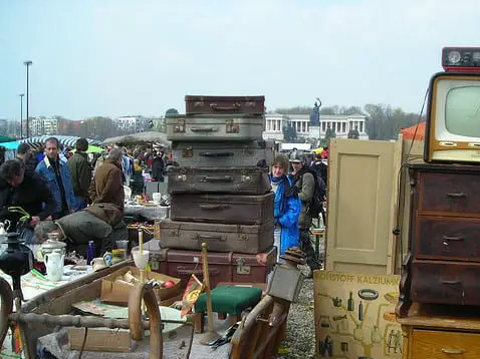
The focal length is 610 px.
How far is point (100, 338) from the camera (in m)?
3.15
